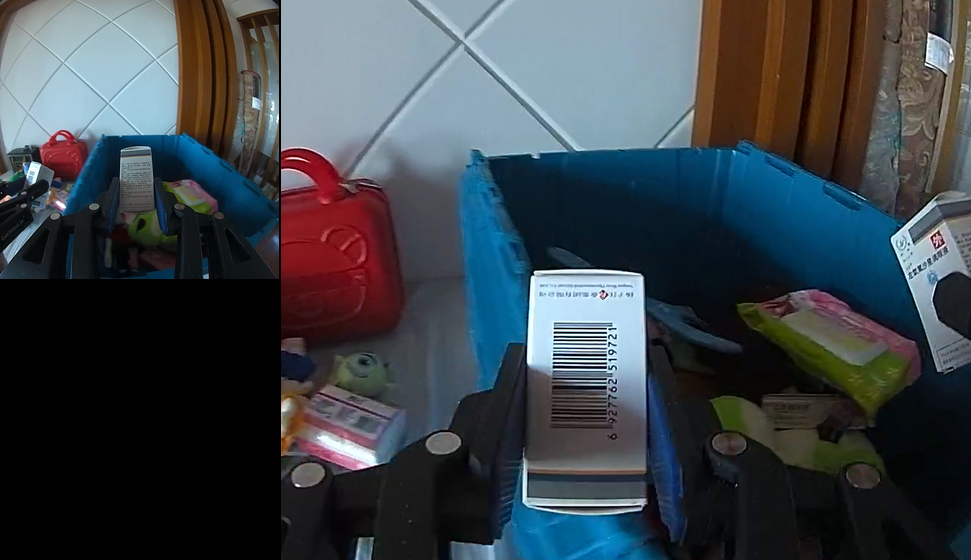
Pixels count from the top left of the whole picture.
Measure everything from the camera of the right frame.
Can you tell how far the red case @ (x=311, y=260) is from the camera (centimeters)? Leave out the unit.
51.1
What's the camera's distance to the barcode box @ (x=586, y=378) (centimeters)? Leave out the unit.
10.7
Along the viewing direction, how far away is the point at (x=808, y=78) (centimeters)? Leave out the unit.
82.7
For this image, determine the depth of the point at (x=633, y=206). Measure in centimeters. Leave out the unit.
61.0
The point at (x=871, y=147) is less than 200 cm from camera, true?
yes
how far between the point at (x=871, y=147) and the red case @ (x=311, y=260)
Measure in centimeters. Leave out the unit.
119.7
